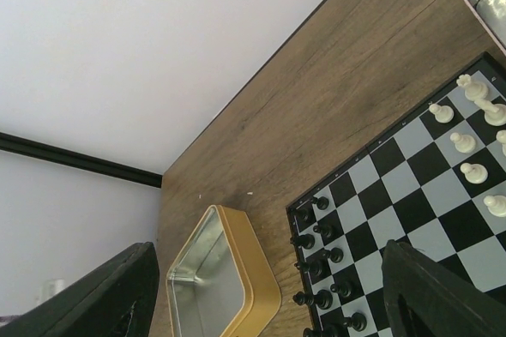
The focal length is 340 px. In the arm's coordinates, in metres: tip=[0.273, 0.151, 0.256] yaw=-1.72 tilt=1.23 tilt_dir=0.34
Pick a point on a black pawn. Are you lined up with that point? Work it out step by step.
Black pawn: pixel (304, 241)
Where the gripper would land if it went straight down: right of the image
Offset right in the image ≈ -0.202 m
Offset up in the image ≈ 0.082 m
Image right, in the arm's axes = (cos(yaw), sin(yaw)) = (cos(-1.72), sin(-1.72)) = (-0.149, -0.989)
Image up, in the arm's axes = (-sin(yaw), cos(yaw)) = (0.989, -0.149)
Move = offset right × image right + offset up × image up = -0.202 × (-0.149, -0.989) + 0.082 × (0.989, -0.149) = (0.111, 0.188) m
Goal = tip + move = (0.273, 0.151) + (0.111, 0.188) = (0.384, 0.339) m
Distance to move = √(0.111² + 0.188²) = 0.218 m
Lined up (within 0.02 m)? 0.218 ≥ 0.02, so no
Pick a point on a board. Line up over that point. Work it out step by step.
Board: pixel (404, 190)
Where the gripper would land if it went straight down: right of the image
Offset right in the image ≈ -0.078 m
Offset up in the image ≈ 0.106 m
Image right, in the arm's axes = (cos(yaw), sin(yaw)) = (cos(-1.72), sin(-1.72)) = (-0.149, -0.989)
Image up, in the arm's axes = (-sin(yaw), cos(yaw)) = (0.989, -0.149)
Move = offset right × image right + offset up × image up = -0.078 × (-0.149, -0.989) + 0.106 × (0.989, -0.149) = (0.116, 0.061) m
Goal = tip + move = (0.273, 0.151) + (0.116, 0.061) = (0.389, 0.212) m
Distance to move = √(0.116² + 0.061²) = 0.131 m
Lined up already (within 0.02 m)? 0.131 ≥ 0.02, so no
